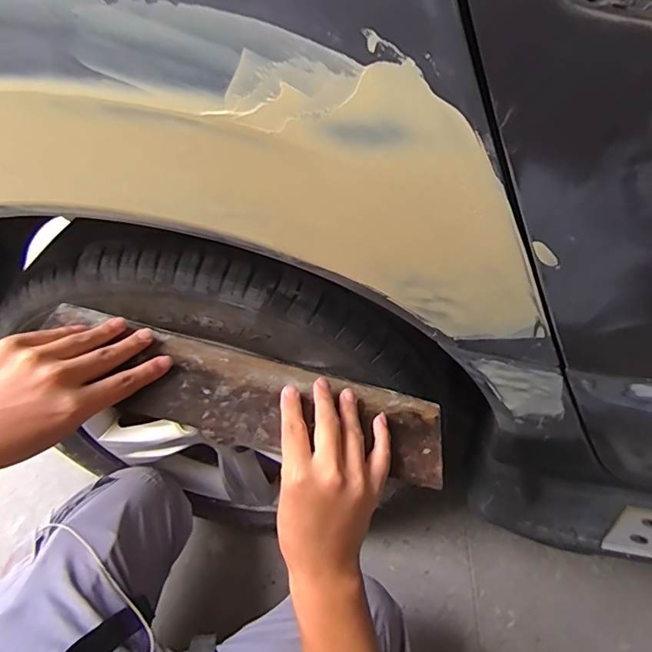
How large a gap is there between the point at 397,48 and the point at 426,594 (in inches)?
36.56

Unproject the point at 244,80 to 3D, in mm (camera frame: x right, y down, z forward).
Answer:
(-49, -149, 292)

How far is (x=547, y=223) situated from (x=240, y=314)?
1.018 feet

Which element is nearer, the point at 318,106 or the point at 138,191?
the point at 318,106

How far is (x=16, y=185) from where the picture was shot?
376mm

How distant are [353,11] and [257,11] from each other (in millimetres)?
54

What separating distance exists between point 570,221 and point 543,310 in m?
0.083

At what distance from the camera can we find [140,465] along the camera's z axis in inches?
32.24

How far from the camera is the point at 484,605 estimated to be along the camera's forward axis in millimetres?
902

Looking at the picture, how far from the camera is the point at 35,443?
34.8cm

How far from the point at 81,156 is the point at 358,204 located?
0.670 feet

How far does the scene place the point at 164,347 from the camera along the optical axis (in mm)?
432

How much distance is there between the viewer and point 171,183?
0.352m

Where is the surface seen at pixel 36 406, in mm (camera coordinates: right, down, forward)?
(-202, 56, 335)

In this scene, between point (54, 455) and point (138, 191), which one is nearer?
point (138, 191)

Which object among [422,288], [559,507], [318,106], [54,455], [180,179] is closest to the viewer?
[318,106]

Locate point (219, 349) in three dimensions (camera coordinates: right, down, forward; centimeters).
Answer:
(-9.9, 2.2, 44.6)

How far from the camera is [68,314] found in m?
0.427

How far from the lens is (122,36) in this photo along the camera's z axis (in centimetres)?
28.7

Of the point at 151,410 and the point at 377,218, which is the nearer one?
the point at 377,218

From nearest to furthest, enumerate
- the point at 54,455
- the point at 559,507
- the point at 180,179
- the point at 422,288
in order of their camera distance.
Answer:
1. the point at 180,179
2. the point at 422,288
3. the point at 559,507
4. the point at 54,455

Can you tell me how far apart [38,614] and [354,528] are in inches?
16.40

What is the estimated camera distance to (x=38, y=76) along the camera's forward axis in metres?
0.310
